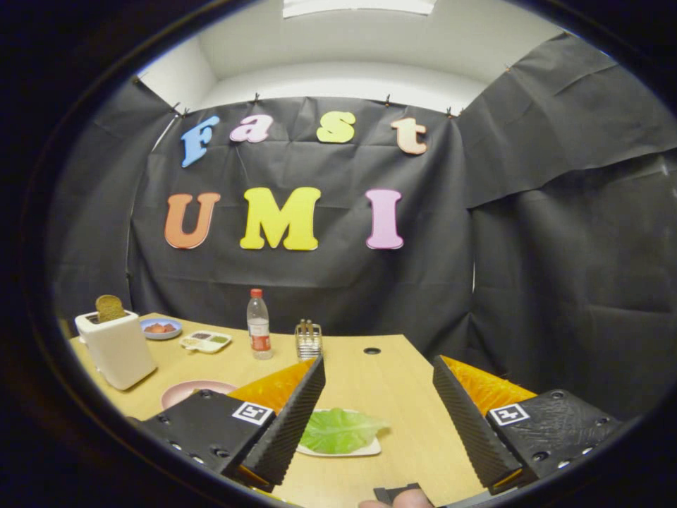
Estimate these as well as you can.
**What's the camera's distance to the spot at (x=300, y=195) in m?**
1.006 metres

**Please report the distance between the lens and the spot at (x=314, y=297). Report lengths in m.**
0.966 metres

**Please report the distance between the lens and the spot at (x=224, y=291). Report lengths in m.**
0.941 metres

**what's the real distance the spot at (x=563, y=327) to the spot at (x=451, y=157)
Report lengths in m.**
1.058 metres

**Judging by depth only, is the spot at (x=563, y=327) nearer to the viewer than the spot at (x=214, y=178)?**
yes

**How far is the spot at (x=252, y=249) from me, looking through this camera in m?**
0.977 metres

